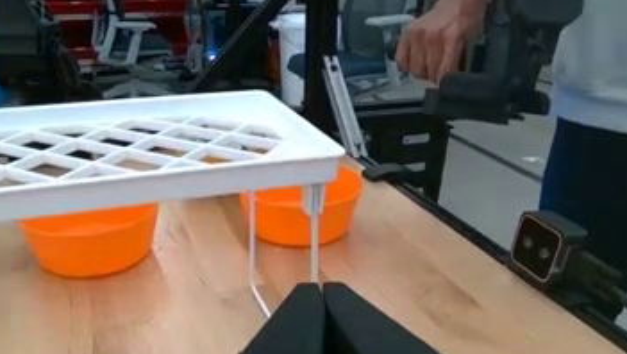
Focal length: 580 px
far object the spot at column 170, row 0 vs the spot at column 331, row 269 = the spot at column 170, row 0
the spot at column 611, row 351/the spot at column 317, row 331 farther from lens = the spot at column 611, row 351
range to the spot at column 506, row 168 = 268 centimetres
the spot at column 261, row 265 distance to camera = 48 centimetres
